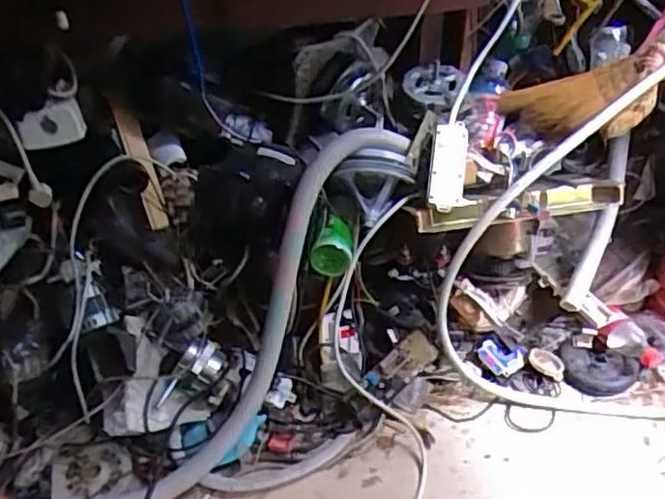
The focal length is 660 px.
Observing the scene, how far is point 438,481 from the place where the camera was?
102.4 centimetres

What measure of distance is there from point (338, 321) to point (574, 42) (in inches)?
25.13

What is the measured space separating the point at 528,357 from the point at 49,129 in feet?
2.866

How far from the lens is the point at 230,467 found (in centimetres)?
103.6

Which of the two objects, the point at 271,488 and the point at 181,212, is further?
the point at 181,212

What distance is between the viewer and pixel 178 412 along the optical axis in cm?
106.5

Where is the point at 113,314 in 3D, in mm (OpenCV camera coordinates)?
(-353, 105, 1063)

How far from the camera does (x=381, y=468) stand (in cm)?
102.9

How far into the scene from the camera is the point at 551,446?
107.7 centimetres

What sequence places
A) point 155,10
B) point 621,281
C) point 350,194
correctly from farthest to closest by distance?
point 621,281 > point 350,194 > point 155,10

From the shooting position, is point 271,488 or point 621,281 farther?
point 621,281

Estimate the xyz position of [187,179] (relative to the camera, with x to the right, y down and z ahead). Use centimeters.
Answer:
(-24.0, -11.6, 109.4)

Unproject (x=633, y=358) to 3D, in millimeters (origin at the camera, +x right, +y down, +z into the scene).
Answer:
(534, 193, 1167)

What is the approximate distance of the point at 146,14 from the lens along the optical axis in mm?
941

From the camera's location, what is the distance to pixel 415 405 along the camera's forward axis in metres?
1.117

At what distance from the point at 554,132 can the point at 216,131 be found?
57.9 centimetres

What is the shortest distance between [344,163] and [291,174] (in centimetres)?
9.9

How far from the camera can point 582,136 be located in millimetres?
1049

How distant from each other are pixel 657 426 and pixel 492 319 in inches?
12.63

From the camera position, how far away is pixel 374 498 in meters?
0.999

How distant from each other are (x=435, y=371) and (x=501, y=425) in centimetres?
13.8

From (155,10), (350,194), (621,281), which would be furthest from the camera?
(621,281)

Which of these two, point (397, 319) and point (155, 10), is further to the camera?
point (397, 319)
